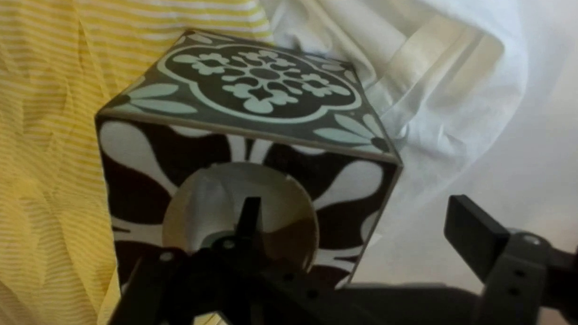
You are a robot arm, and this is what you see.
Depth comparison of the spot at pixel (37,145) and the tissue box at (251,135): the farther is the spot at pixel (37,145).
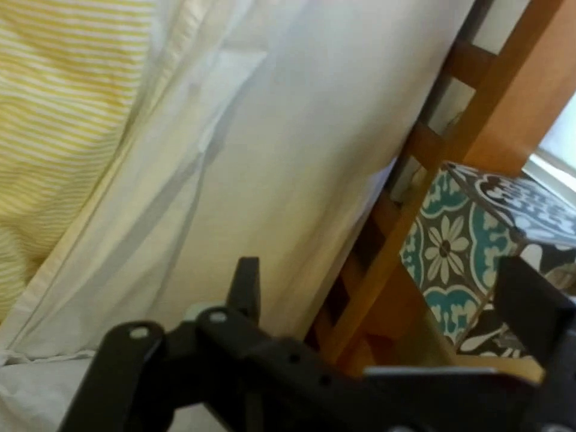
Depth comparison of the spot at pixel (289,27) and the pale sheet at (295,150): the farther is the pale sheet at (295,150).
